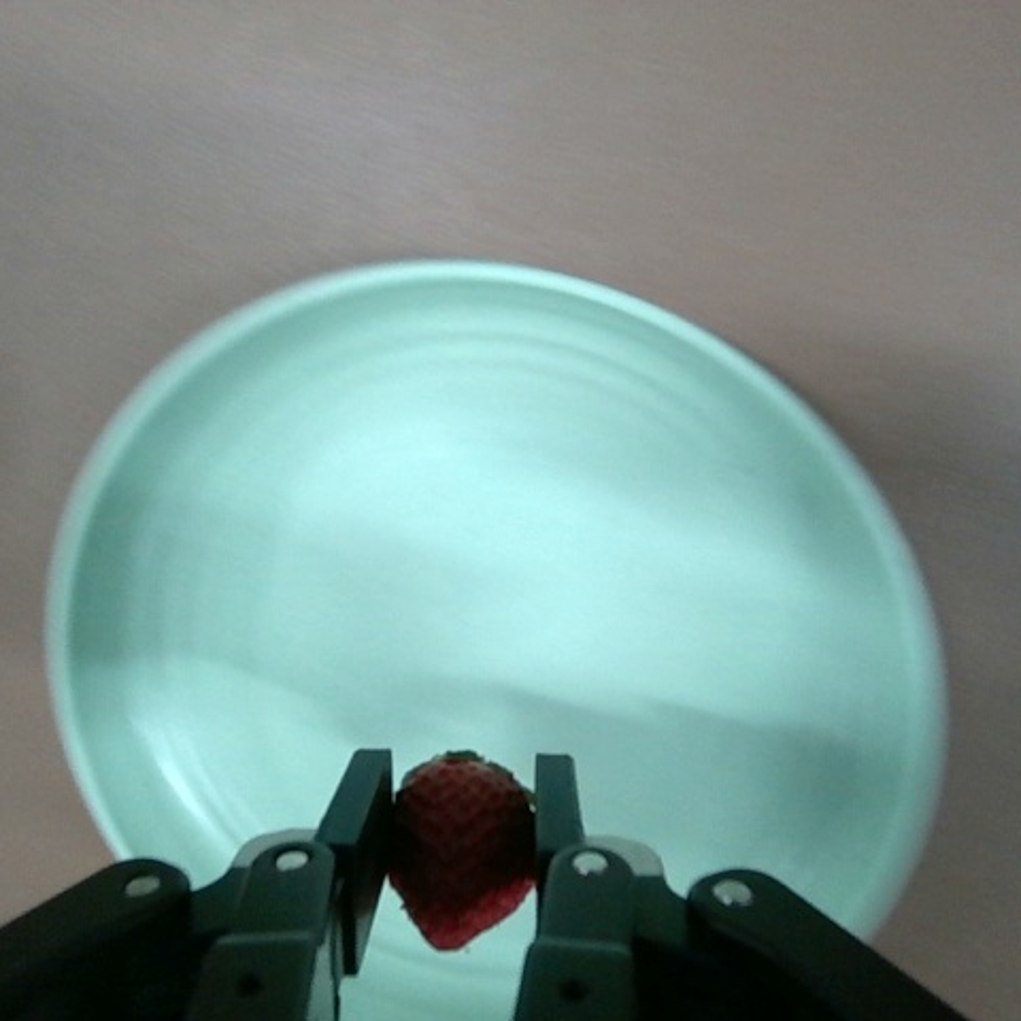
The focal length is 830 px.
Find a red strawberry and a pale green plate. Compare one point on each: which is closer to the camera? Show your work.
Red strawberry: at (460, 871), depth: about 14.3 cm
Pale green plate: at (428, 509), depth: about 19.4 cm
Compare the depths: 14.3 < 19.4
Closer: red strawberry
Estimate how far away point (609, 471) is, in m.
0.184
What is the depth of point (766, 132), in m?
0.167
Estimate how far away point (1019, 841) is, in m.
0.196
